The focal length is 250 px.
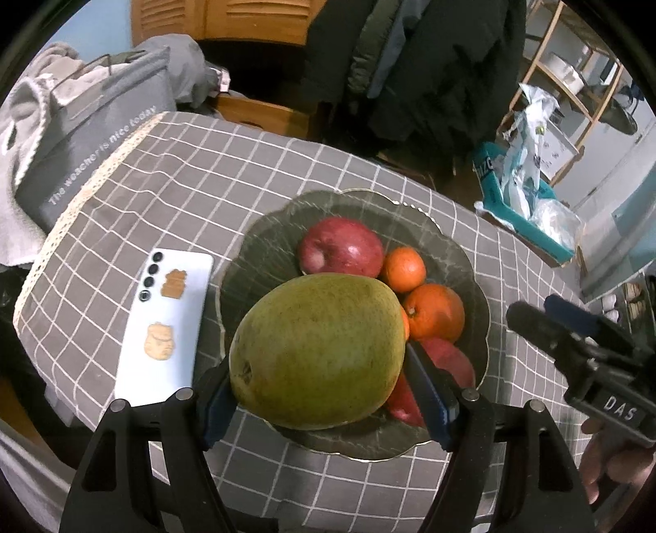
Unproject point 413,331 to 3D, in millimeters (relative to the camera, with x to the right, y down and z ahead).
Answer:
(74, 47, 203)

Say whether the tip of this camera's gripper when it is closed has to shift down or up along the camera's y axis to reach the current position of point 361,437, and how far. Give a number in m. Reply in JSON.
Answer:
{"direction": "down", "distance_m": 0.084}

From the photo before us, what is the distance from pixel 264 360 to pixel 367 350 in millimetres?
31

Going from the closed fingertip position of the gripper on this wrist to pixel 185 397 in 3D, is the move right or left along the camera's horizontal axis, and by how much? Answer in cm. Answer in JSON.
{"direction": "left", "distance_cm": 4.5}

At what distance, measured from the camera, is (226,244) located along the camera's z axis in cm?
24.7

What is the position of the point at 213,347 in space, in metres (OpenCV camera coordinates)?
(-0.097, 0.061, 0.197)

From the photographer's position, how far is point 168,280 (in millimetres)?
205

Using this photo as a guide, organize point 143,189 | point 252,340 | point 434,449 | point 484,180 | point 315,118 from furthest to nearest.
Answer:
point 315,118
point 484,180
point 143,189
point 434,449
point 252,340

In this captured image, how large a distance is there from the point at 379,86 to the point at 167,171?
1.376 feet

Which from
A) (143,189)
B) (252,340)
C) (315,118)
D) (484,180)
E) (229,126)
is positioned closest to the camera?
(252,340)

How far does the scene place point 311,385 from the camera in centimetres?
6.8

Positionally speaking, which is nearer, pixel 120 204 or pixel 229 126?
pixel 120 204

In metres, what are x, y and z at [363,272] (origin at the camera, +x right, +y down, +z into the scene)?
(0.030, -0.003, 0.201)

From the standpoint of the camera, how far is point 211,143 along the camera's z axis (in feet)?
0.921

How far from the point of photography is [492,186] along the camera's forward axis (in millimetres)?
439

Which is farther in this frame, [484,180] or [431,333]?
[484,180]

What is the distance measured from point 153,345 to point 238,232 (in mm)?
145

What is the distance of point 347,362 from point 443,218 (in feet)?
0.952

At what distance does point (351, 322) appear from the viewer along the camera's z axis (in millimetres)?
75

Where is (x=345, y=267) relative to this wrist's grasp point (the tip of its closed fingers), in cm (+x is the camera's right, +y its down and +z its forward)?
(1.6, -4.2, 6.9)

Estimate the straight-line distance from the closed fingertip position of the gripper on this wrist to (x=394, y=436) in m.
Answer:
0.104

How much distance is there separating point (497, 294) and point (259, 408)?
0.301 m

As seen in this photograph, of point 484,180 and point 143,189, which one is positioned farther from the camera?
point 484,180

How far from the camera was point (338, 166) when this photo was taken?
0.299 metres

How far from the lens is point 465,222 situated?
0.991ft

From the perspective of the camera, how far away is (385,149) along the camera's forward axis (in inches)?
29.62

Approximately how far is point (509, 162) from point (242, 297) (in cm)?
61.2
